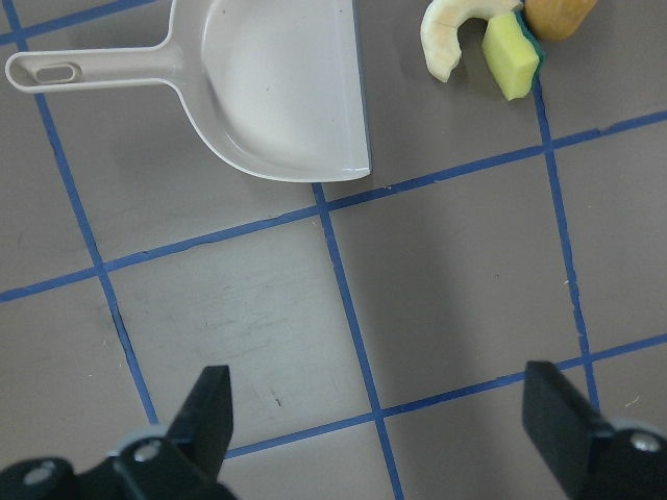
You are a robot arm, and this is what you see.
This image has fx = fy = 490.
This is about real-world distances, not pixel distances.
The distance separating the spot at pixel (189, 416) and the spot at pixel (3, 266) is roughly 49.8 centimetres.
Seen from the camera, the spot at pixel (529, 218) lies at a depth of 50.7 centimetres.
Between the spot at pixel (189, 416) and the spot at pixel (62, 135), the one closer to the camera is the spot at pixel (189, 416).
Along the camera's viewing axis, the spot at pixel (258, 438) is 53.6 centimetres out.
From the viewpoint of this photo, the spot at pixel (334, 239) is 50.4 centimetres away.
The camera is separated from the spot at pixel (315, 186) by 49.5 centimetres.
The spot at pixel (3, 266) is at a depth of 49.8 centimetres.
